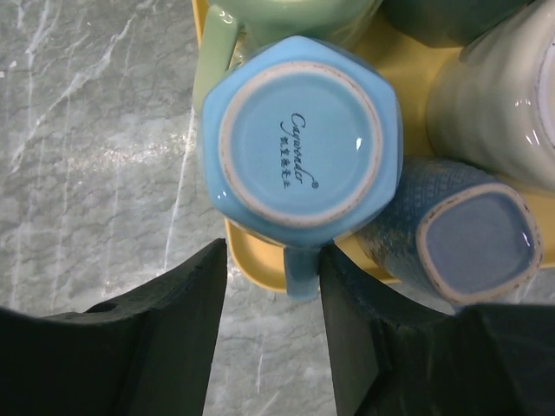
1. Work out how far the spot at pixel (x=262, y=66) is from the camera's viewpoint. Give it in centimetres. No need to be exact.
10 cm
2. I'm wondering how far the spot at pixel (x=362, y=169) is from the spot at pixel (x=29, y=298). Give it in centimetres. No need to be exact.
26 cm
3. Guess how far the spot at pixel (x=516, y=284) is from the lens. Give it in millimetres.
123 mm
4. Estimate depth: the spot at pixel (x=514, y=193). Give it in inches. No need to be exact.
5 in
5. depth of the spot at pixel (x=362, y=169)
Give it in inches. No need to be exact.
4 in
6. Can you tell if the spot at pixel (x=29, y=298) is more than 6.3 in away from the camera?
Yes
